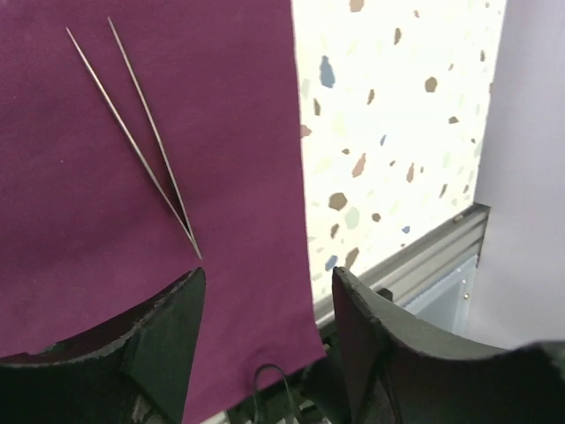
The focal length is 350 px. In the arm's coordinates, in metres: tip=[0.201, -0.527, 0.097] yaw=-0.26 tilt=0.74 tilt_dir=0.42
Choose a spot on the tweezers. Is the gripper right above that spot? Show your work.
Tweezers: pixel (139, 148)
Going straight down, the gripper lands at: (196, 213)
Gap right in the image: about -0.027 m
Gap up in the image: about 0.043 m
Image right, in the arm's axes = (cos(yaw), sin(yaw)) = (cos(-0.26), sin(-0.26)) = (0.966, -0.257)
Image up, in the arm's axes = (-sin(yaw), cos(yaw)) = (0.257, 0.966)
Move = gap right * image right + gap up * image up = -0.027 * (0.966, -0.257) + 0.043 * (0.257, 0.966) = (-0.015, 0.048) m
Goal = tip + move = (0.201, -0.527) + (-0.015, 0.048) = (0.186, -0.479) m
Distance to move = sqrt((-0.015)^2 + 0.048^2) = 0.050 m
Lined up (within 0.02 m)? 0.050 >= 0.02, so no
